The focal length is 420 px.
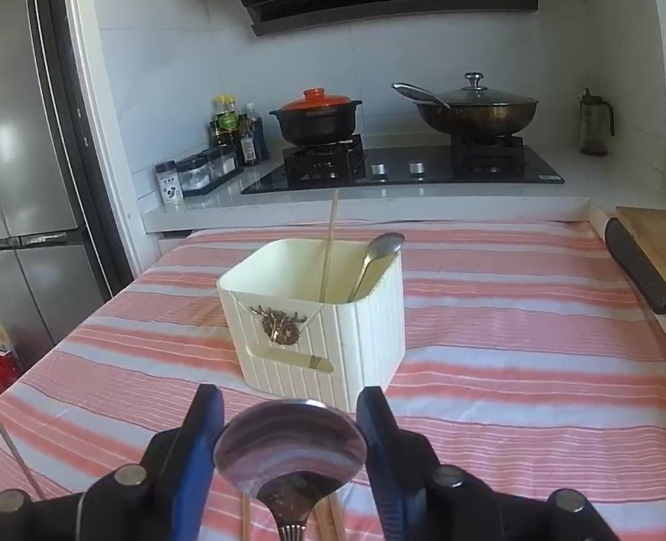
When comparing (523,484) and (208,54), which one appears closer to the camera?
(523,484)

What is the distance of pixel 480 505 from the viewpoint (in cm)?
7.1

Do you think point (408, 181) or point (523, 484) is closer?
point (523, 484)

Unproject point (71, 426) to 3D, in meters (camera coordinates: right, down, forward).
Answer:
(-0.300, 0.181, 0.393)

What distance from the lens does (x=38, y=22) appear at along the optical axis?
70.8 cm

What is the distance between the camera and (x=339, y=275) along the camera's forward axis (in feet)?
1.48

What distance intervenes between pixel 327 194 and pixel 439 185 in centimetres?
23.9

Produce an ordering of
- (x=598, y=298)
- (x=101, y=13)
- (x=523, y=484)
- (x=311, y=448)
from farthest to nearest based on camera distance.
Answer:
(x=101, y=13) > (x=598, y=298) > (x=523, y=484) > (x=311, y=448)

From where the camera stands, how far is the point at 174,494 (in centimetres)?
7.2

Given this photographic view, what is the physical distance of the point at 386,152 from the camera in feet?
3.96

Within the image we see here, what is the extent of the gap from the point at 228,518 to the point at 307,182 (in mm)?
815

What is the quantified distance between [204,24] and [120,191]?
73.9cm

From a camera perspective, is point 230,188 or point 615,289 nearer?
point 615,289

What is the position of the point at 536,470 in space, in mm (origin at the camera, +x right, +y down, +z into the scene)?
(175, 164, 292)

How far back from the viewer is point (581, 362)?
39.5 centimetres

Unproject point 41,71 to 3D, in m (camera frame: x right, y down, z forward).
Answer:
(-0.730, -0.526, 0.793)

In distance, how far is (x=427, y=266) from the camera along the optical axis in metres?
0.65

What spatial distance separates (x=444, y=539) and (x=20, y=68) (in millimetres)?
1289

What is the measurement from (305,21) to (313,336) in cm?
112.7

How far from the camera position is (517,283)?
563 millimetres

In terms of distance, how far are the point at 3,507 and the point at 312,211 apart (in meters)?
0.83

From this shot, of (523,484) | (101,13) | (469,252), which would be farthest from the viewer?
(101,13)

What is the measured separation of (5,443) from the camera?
35.8 cm
